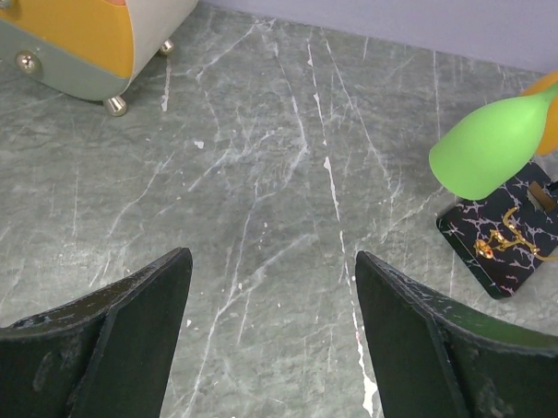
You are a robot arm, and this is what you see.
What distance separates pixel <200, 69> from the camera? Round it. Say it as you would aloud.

Fifty-two centimetres.

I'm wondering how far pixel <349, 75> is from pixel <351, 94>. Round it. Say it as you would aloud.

Four centimetres.

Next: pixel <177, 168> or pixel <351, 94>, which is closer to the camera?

Pixel <177, 168>.

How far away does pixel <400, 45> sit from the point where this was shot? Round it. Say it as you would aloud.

Sixty-eight centimetres.

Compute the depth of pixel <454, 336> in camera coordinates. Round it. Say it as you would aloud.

Eight centimetres.

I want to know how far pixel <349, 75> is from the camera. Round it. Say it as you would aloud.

Sixty centimetres.

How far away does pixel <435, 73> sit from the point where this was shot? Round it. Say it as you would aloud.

Sixty-eight centimetres.

